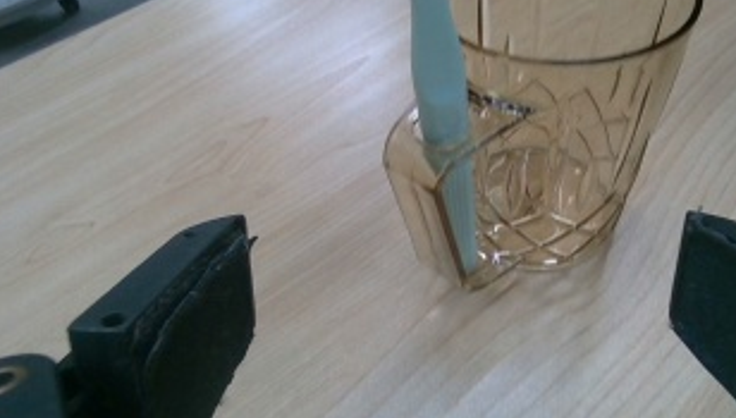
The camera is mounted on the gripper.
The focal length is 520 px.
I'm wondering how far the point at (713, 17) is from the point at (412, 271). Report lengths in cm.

24 cm.

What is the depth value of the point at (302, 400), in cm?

18 cm.

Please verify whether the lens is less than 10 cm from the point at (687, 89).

No.

